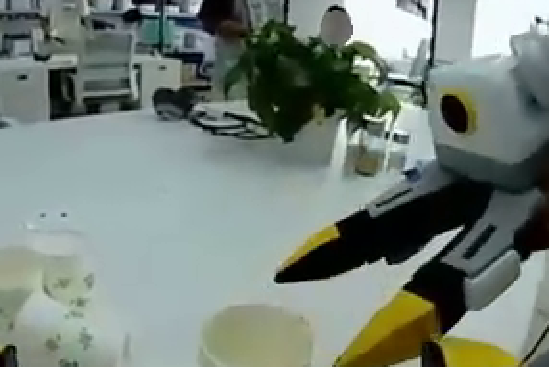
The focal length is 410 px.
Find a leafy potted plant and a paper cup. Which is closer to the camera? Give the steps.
Leafy potted plant: pixel (308, 85), depth ≈ 79.2 cm
Paper cup: pixel (8, 277), depth ≈ 29.7 cm
Depths: 29.7 < 79.2
Closer: paper cup
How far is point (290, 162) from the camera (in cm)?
89.9
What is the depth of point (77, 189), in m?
0.674
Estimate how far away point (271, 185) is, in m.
0.753
